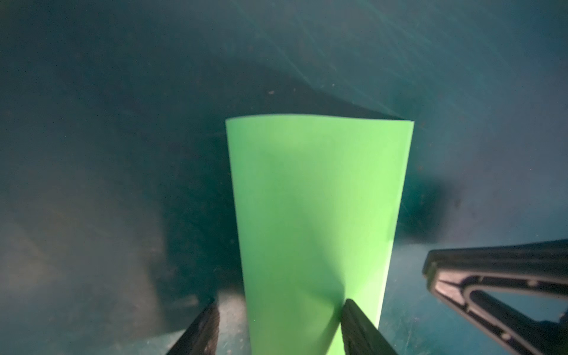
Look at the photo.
Question: Relative to pixel (362, 261), how far back does pixel (426, 327) sit?
Answer: 2.4 inches behind.

Question: So how far away from us is pixel (284, 53) in this picture?
Answer: Close to 2.9 inches.

Question: Which one is more in the foreground, pixel (499, 157) or pixel (338, 57)?
Answer: Pretty sure it's pixel (338, 57).

